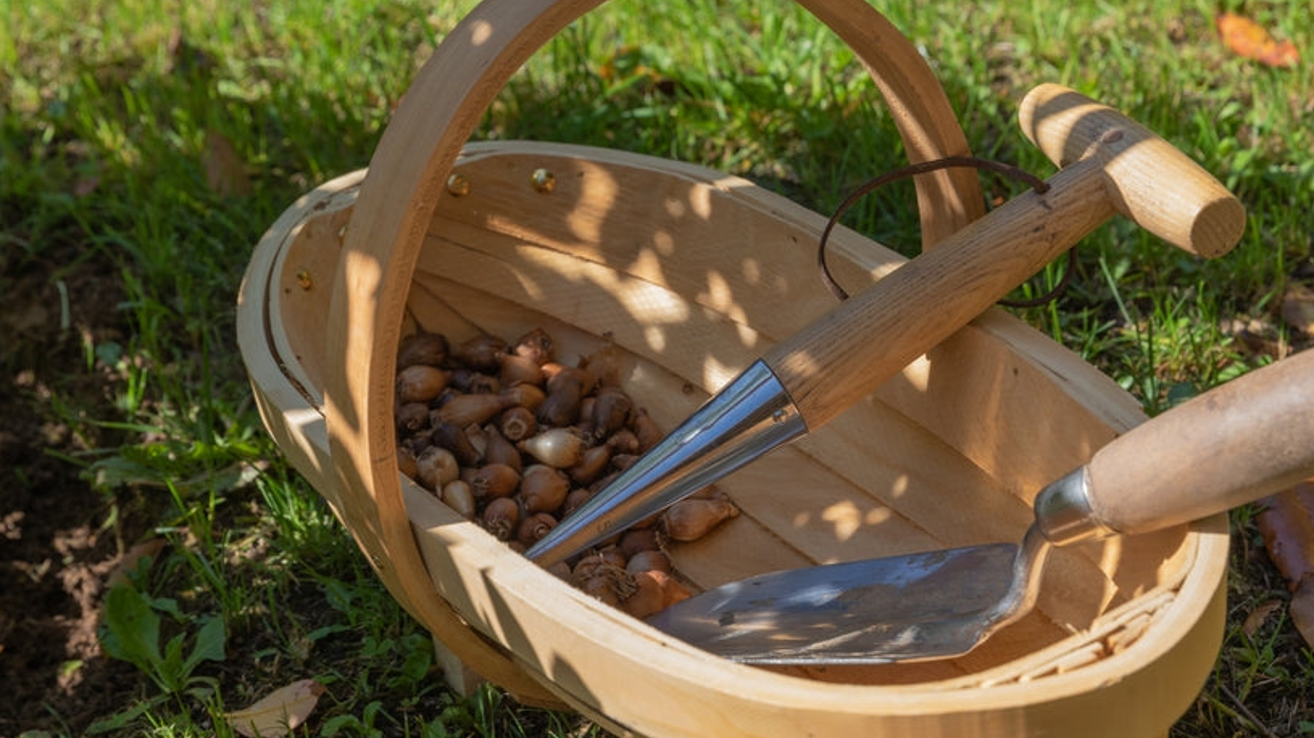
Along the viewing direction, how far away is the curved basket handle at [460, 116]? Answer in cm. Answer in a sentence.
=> Looking through the camera, the curved basket handle at [460, 116] is about 92.1 cm away.
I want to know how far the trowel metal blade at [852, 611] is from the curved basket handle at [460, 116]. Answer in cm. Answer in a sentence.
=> From the trowel metal blade at [852, 611] to the curved basket handle at [460, 116] it is 27.2 cm.
